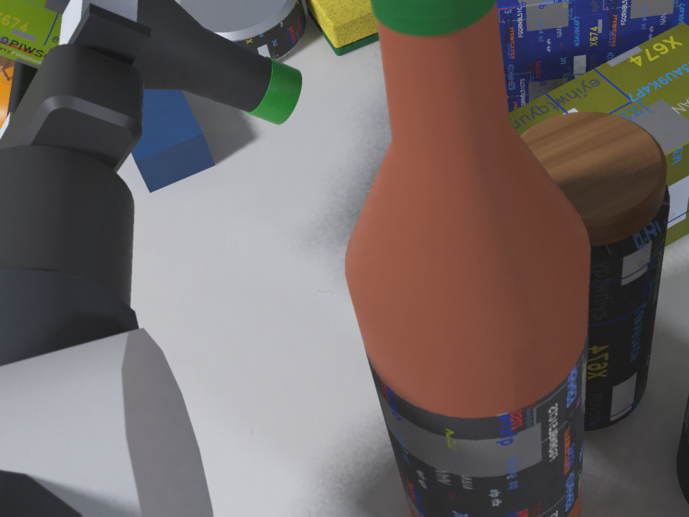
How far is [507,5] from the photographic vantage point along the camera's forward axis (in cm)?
52.2

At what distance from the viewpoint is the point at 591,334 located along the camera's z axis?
0.40 metres

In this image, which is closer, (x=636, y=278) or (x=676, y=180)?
(x=636, y=278)

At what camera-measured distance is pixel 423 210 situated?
0.872ft

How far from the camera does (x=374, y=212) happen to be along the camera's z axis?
28.4 centimetres

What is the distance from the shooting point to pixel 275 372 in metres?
0.52

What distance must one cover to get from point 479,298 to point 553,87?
0.32 m

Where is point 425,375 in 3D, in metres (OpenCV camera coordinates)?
(0.024, 0.035, 0.299)

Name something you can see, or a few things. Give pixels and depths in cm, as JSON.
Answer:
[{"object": "block", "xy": [169, 140], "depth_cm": 59.9}]

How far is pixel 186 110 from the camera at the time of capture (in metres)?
0.61

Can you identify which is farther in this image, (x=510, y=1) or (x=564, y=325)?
(x=510, y=1)

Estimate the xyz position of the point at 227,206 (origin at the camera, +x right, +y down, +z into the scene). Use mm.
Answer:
(-71, -31, 596)

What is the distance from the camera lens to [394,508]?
0.46m

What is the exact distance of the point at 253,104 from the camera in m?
0.49

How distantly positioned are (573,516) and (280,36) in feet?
1.24

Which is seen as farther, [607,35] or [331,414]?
[607,35]

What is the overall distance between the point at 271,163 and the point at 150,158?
74mm

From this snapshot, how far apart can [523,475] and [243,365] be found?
8.30 inches
